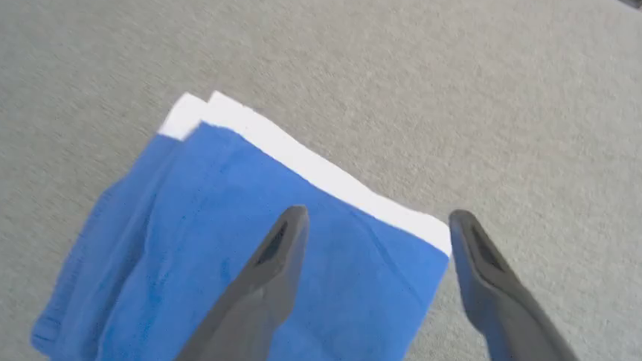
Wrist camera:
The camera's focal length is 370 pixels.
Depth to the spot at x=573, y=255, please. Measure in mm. 190 mm
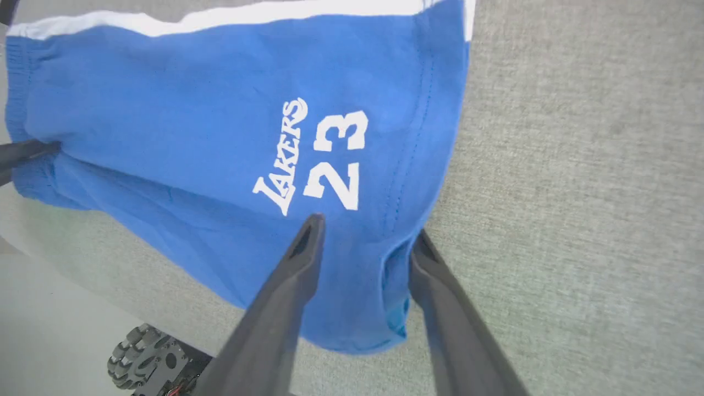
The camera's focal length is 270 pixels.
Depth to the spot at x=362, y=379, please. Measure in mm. 131 mm
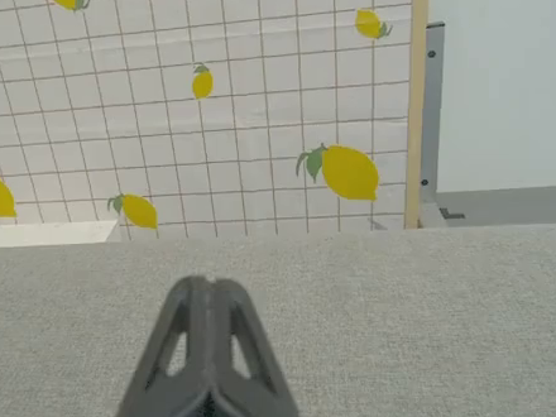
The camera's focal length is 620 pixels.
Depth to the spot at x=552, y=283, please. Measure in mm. 364 mm
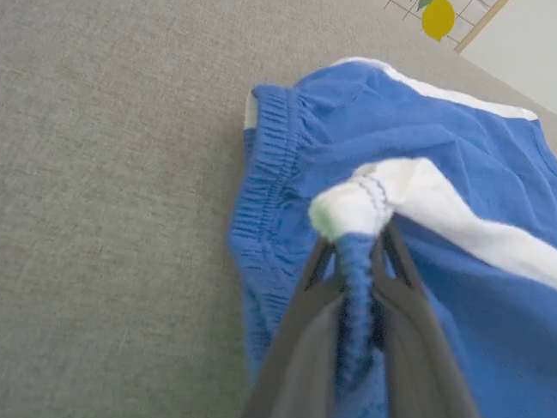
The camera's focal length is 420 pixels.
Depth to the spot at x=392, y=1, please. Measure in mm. 844 mm
